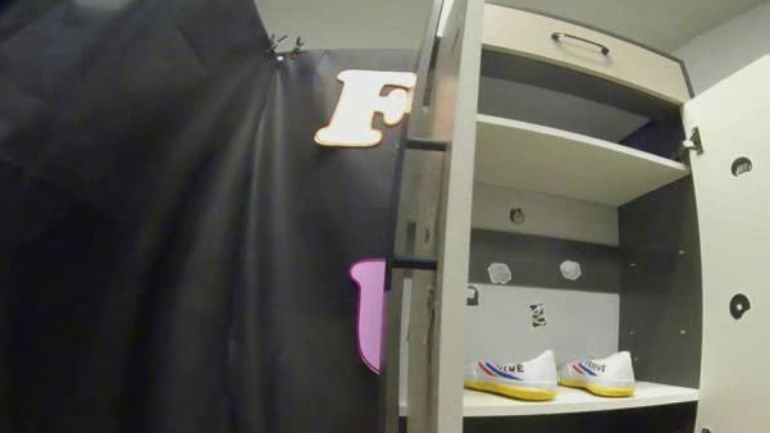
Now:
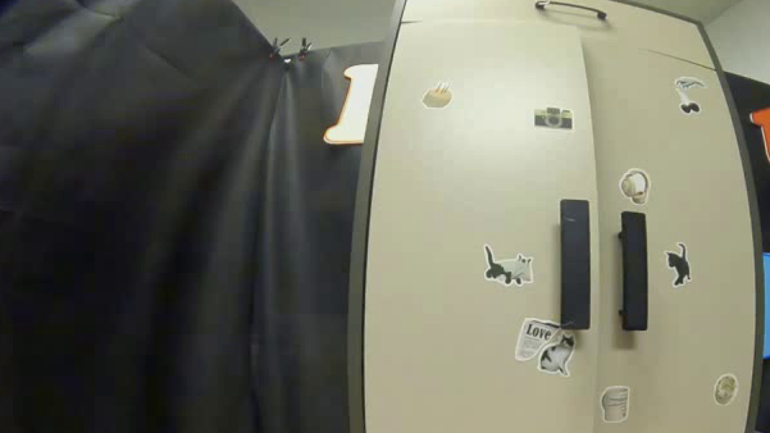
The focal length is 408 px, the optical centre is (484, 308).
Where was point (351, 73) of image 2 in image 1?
[344, 77]
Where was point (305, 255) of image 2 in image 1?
[288, 253]
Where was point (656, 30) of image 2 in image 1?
[647, 66]
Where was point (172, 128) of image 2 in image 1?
[177, 111]
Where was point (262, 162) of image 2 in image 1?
[248, 157]
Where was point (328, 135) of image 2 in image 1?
[319, 135]
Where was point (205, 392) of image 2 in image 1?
[185, 389]
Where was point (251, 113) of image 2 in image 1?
[243, 107]
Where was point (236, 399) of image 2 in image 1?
[214, 397]
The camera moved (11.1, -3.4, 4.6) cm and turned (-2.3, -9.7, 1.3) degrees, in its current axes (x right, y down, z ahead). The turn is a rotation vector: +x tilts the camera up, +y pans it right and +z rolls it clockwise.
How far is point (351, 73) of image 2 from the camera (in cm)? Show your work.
In image 1: (344, 77)
Lens distortion: too large to triangulate
Estimated depth ≈ 90.9 cm
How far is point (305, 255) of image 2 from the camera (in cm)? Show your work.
In image 1: (288, 253)
Lens distortion: too large to triangulate
Estimated depth ≈ 89.0 cm
